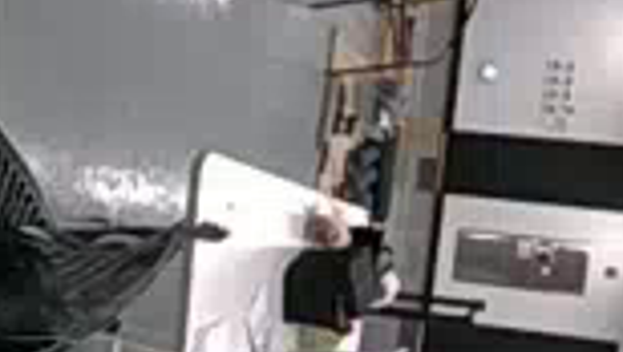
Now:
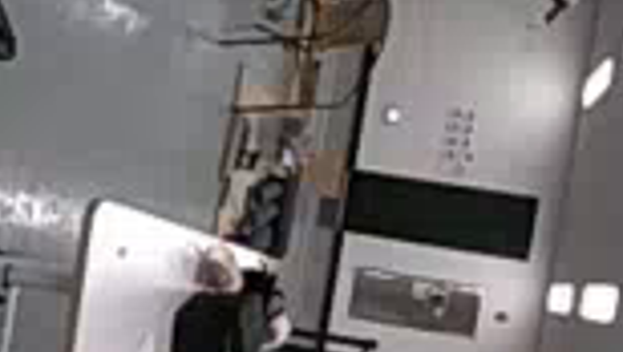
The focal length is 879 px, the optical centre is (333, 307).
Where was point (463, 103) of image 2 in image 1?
[561, 54]
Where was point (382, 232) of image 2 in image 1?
[483, 192]
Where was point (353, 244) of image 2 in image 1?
[455, 206]
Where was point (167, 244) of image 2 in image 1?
[275, 200]
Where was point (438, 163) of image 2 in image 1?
[539, 118]
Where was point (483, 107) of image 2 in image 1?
[583, 56]
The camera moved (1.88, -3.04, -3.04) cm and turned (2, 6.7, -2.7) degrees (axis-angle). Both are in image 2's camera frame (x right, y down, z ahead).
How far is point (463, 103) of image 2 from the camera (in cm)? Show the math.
Same point in image 1: (561, 54)
Lens distortion: small
Without the rotation = (561, 54) rotated by (-2, -6.7, 2.7) degrees = (463, 101)
Disparity in y = 101 - 103 = -2 px, too small to triangulate
Estimated depth ≈ 944.6 cm
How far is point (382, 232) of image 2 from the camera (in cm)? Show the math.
Same point in image 1: (483, 192)
Lens distortion: small
Without the rotation = (483, 192) rotated by (-2, -6.7, 2.7) degrees = (383, 229)
Disparity in y = 229 - 232 = -3 px, too small to triangulate
Estimated depth ≈ 946.5 cm
